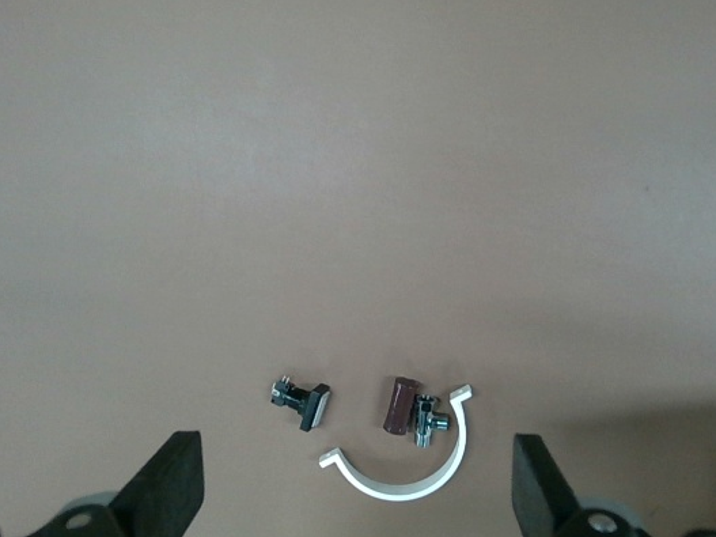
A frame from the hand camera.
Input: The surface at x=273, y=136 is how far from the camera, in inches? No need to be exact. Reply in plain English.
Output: The depth of the surface at x=273, y=136 is 24 in.
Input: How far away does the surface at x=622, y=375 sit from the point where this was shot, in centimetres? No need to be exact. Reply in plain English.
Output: From the lens, the surface at x=622, y=375 is about 60 cm away.
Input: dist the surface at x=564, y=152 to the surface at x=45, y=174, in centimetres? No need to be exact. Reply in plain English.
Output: The surface at x=564, y=152 and the surface at x=45, y=174 are 61 cm apart.
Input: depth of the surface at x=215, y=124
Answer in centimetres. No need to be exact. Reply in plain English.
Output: The estimated depth of the surface at x=215, y=124 from the camera is 62 cm.
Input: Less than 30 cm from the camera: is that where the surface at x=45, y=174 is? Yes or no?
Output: No.
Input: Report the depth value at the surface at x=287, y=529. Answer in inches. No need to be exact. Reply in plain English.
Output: The depth of the surface at x=287, y=529 is 26 in.
